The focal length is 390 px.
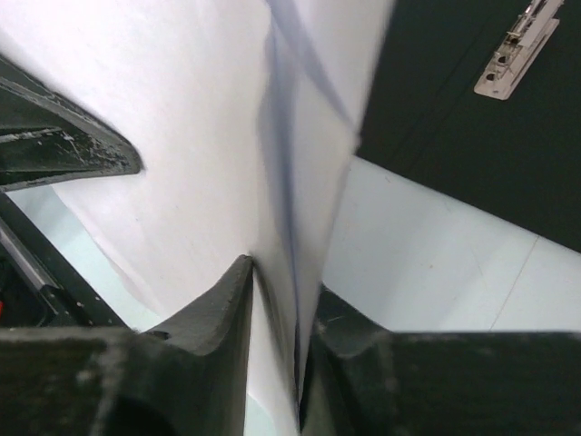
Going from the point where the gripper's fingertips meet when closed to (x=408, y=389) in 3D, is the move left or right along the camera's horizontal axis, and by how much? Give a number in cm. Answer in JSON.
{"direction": "right", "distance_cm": 1.8}

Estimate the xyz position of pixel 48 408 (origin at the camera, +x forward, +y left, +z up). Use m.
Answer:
(0.029, 0.019, -0.015)

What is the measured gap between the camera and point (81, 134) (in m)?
0.166

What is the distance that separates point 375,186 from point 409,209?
0.036 metres

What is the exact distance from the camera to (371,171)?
0.351m

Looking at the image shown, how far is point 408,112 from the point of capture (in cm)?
36.8

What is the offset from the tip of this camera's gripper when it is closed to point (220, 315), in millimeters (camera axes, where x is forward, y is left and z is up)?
(-63, 8, -4)

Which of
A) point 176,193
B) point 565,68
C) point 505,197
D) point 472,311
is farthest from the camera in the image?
point 565,68

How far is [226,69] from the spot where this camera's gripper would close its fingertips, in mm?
75

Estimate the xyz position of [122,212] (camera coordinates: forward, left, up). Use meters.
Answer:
(0.204, 0.090, 0.003)

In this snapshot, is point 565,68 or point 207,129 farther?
point 565,68

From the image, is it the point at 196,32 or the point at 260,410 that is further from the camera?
the point at 260,410

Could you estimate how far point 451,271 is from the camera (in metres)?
0.297

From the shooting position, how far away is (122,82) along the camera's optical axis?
156 mm

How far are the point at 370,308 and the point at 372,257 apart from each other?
41 mm

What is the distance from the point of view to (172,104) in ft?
0.510

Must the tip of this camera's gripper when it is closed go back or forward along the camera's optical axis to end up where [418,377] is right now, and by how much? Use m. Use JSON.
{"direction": "back", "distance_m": 0.117}

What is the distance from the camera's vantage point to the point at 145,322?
0.351 metres

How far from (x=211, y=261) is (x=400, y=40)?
33.6cm

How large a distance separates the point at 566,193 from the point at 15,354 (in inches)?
13.90

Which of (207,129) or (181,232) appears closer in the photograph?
(207,129)

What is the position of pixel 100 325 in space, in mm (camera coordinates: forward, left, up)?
(365, 183, -104)

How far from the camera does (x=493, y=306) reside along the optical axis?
0.916ft

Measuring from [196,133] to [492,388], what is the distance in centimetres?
14.7

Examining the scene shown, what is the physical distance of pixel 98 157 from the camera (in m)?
0.172

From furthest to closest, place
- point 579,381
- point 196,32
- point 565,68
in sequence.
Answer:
point 565,68
point 196,32
point 579,381
